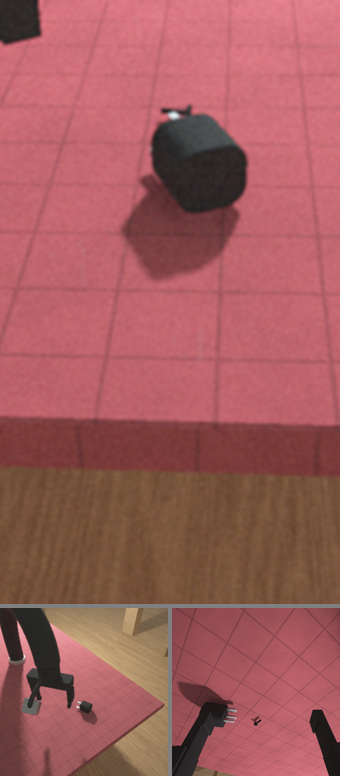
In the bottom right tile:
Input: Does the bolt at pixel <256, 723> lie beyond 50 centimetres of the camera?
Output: no
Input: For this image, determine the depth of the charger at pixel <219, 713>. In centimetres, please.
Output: 23.1 centimetres
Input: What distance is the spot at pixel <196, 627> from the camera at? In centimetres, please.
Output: 17.7 centimetres
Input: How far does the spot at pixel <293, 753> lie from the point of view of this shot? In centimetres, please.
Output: 35.7 centimetres
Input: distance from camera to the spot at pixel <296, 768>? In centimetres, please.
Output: 41.8 centimetres
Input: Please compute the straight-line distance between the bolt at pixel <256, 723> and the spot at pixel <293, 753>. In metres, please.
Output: 0.180 metres
